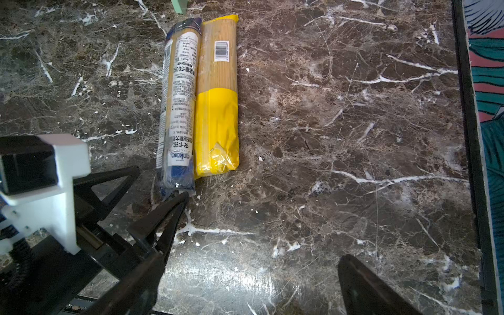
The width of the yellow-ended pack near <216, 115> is 6.6 cm.
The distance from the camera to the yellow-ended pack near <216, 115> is 27.0 cm.
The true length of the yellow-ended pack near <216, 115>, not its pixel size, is 25.7 cm.
